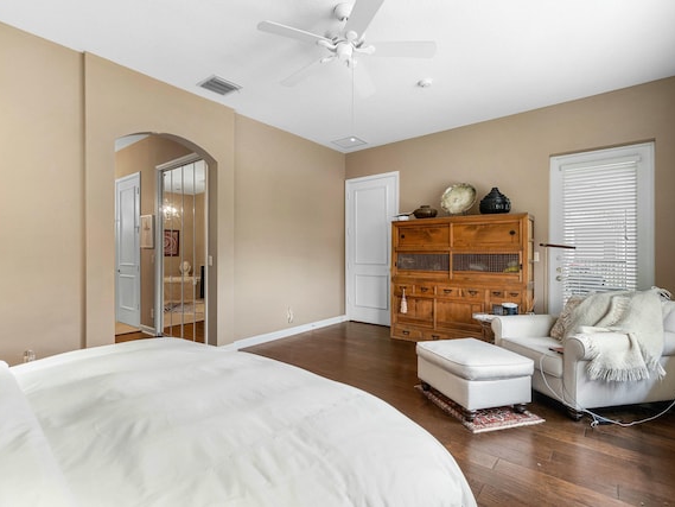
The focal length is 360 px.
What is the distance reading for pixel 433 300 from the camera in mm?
4411

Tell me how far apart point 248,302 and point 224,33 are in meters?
2.86

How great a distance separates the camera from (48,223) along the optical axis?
2.72 m

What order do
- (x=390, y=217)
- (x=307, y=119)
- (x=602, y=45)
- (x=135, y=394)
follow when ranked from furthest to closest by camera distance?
1. (x=390, y=217)
2. (x=307, y=119)
3. (x=602, y=45)
4. (x=135, y=394)

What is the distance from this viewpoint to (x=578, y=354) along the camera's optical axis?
2429mm

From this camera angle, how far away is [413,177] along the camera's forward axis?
518 centimetres

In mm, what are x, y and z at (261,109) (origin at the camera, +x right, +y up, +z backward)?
(-891, 1678, -4131)

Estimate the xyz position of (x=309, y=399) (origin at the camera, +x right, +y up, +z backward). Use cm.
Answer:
(-9, -46, -113)

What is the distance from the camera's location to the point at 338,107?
159 inches

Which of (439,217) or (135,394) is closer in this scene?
(135,394)

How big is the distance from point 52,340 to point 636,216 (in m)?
5.38

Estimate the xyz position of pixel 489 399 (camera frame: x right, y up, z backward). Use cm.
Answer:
(105, -101, -248)

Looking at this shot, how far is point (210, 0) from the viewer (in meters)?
2.32

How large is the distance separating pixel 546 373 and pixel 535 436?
56cm

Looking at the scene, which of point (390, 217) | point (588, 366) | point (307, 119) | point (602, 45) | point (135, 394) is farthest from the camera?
point (390, 217)

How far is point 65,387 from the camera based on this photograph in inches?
45.8

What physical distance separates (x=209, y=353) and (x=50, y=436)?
0.74 m

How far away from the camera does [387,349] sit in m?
4.25

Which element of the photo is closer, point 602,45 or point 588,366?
point 588,366

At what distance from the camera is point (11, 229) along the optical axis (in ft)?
8.37

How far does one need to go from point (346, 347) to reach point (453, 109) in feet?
10.0

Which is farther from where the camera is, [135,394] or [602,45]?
[602,45]

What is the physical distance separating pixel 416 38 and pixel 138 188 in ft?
13.7
